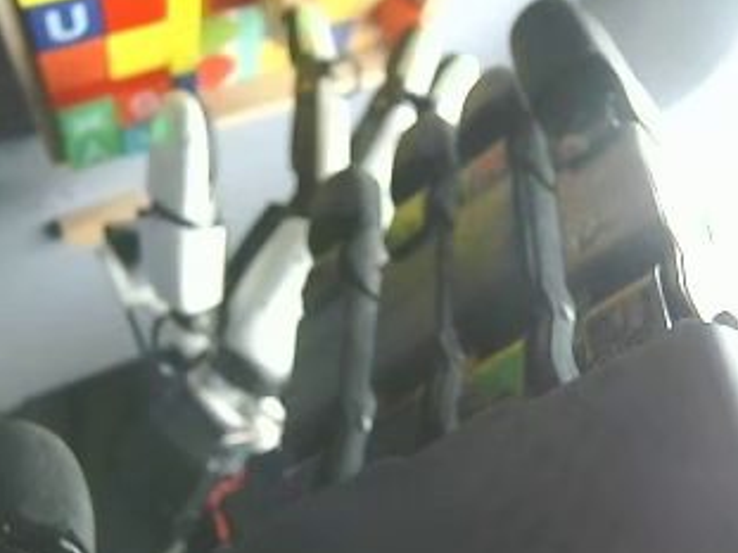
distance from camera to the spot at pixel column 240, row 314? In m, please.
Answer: approximately 0.302 m
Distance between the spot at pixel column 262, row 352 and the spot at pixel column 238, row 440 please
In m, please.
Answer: approximately 0.045 m
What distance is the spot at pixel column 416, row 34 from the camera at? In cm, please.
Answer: approximately 40.6 cm
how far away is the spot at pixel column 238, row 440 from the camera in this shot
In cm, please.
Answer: approximately 32.1 cm
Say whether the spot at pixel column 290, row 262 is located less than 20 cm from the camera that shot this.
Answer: nope
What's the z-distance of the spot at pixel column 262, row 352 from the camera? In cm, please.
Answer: approximately 30.2 cm
